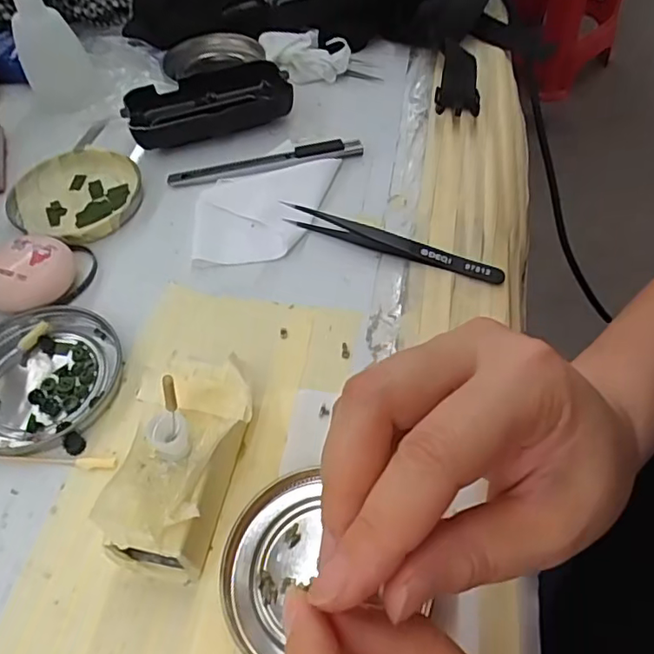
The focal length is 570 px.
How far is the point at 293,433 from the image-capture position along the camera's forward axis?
0.258 metres

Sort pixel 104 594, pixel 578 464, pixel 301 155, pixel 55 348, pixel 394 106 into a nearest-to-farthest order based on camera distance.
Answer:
pixel 578 464, pixel 104 594, pixel 55 348, pixel 301 155, pixel 394 106

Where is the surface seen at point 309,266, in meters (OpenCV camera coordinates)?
(-0.010, -0.035, 0.321)

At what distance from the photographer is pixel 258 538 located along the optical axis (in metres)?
0.233

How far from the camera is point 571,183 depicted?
148.0 centimetres

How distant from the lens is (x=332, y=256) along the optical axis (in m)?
0.326

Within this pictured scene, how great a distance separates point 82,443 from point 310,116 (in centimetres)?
26.6

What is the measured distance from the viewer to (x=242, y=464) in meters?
0.254

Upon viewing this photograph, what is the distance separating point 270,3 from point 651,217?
57.29 inches

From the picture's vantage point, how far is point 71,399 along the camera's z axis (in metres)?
0.275

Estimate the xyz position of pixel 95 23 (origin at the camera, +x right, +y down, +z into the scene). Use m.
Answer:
(-0.193, -0.254, 0.478)

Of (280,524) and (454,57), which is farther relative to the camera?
(454,57)

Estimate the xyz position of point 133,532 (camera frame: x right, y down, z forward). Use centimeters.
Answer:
(-6.7, 7.1, 19.9)

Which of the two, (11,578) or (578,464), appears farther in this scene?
(11,578)

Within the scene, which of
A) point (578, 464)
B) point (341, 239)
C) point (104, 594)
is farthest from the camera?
point (341, 239)

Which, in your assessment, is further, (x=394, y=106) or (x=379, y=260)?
(x=394, y=106)

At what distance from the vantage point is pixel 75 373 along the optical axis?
284 mm

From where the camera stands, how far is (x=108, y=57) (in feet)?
1.456

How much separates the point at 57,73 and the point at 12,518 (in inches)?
12.19

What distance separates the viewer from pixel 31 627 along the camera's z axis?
0.219m

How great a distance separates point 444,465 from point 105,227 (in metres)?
0.271

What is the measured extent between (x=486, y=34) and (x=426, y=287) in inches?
10.81

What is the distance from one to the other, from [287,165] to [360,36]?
0.170 meters
